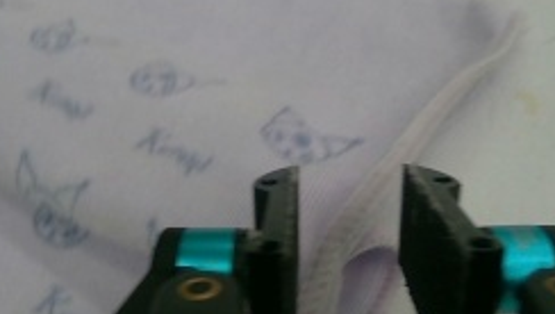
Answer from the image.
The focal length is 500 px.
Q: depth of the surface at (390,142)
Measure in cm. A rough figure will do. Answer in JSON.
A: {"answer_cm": 15}
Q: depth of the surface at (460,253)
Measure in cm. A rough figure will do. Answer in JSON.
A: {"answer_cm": 7}
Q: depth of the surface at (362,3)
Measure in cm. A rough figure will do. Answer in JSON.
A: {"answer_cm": 20}
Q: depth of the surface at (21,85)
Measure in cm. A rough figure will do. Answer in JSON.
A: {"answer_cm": 19}
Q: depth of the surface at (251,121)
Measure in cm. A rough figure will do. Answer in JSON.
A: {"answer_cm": 17}
